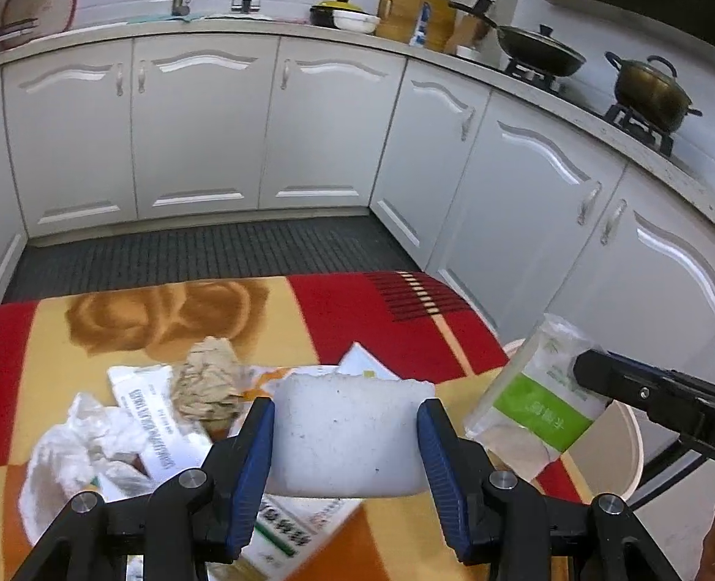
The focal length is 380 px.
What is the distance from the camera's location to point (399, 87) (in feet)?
4.13

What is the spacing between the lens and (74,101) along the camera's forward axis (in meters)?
0.81

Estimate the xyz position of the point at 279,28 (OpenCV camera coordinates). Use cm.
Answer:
(-23.2, -81.9, 94.8)

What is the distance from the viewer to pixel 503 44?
3.328 feet

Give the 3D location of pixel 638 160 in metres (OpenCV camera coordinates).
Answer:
(0.540, -0.261, 0.547)

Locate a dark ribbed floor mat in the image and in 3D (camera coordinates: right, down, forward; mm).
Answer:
(205,256), at (-508, -121, 1198)

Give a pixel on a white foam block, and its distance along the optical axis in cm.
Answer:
(349, 430), 10.9 cm

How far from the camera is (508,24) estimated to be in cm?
130.3

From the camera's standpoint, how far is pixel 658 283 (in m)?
0.57

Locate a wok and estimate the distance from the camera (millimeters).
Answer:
(539, 51), 918 millimeters

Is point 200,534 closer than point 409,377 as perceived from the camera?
Yes

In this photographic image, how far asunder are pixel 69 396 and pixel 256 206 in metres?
1.23

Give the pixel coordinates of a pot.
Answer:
(652, 90)

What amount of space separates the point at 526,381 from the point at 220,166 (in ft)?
4.18

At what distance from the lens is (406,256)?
1417 mm

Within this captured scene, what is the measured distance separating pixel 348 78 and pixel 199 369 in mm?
1243

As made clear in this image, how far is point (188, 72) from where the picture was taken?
93.8 cm

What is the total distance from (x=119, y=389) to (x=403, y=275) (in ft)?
1.01

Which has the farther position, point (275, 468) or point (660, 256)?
point (660, 256)

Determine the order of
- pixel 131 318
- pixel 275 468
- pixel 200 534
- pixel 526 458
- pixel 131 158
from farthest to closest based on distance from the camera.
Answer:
pixel 131 158
pixel 131 318
pixel 526 458
pixel 275 468
pixel 200 534

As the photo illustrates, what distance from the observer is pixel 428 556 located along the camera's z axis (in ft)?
0.63

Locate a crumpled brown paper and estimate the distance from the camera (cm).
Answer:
[209,387], 21.0 cm
